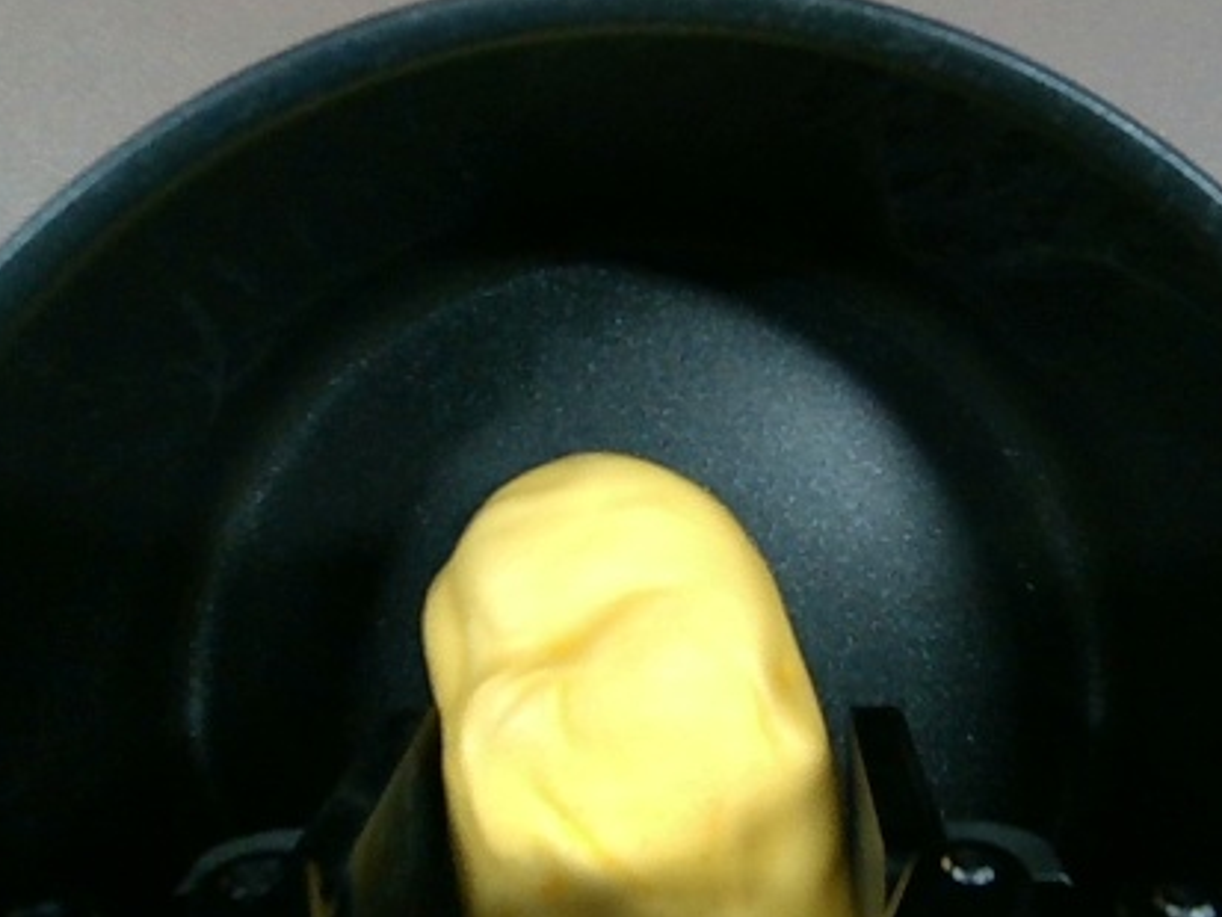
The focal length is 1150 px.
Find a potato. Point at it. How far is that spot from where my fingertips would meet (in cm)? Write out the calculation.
Where the fingertips would meet: at (642, 758), depth ≈ 16.4 cm
Potato: at (631, 752), depth ≈ 13.2 cm
Ahead = object depth − fingertip depth = 13.2 − 16.4 = -3.2 cm
Right of the fingertips ≈ 0.1 cm
Down from the fingertips ≈ -1.2 cm
Total distance = √(ahead² + right² + down²) = √((-3.2)² + 0.1² + (-1.2)²) = 3.4 cm
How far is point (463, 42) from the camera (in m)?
0.106
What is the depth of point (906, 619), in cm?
18.7
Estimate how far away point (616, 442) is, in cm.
19.1
